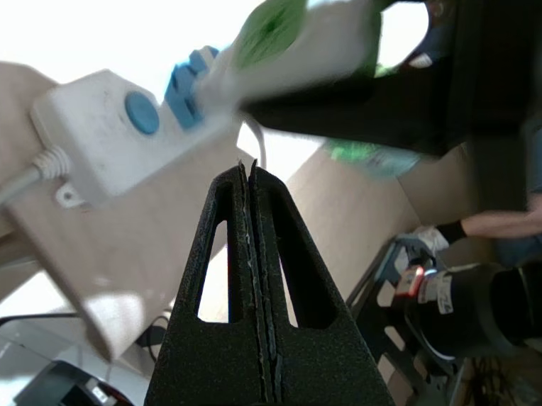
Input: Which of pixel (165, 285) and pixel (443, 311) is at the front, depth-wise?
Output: pixel (165, 285)
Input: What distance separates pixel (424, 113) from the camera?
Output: about 13.8 centimeters
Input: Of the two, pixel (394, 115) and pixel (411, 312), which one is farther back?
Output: pixel (411, 312)
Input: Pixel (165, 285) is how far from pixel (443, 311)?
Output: about 31.5 centimeters
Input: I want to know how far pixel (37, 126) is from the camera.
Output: about 19.8 centimeters
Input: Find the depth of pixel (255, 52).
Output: about 17.9 centimeters
